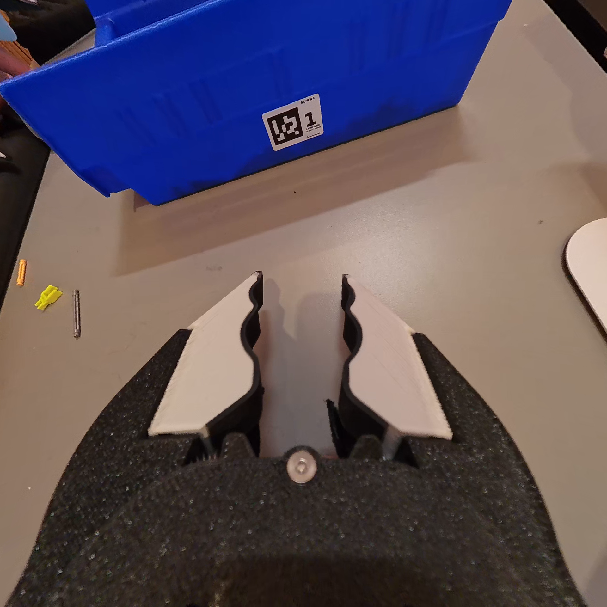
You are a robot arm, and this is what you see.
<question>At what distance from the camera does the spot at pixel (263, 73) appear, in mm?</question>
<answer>146 mm</answer>
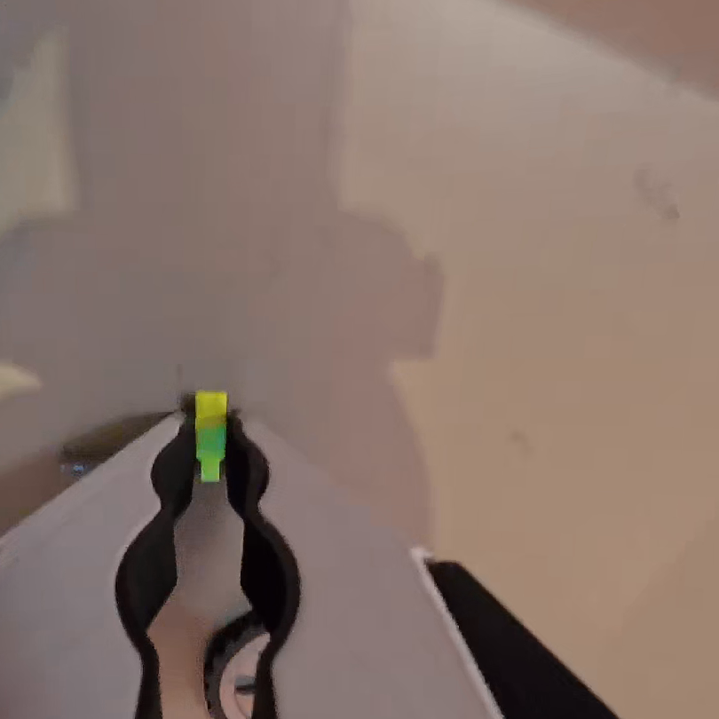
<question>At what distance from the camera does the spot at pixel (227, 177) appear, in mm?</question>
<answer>140 mm</answer>
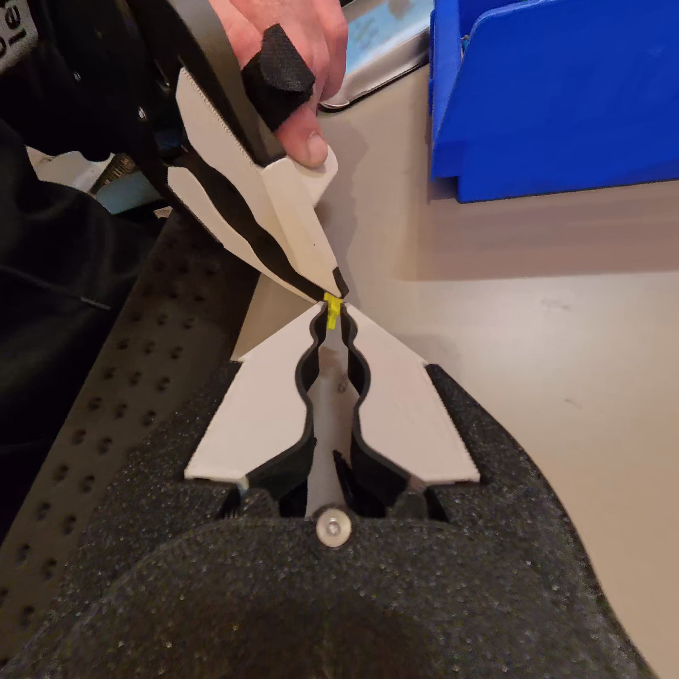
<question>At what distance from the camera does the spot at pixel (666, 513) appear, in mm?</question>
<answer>124 mm</answer>
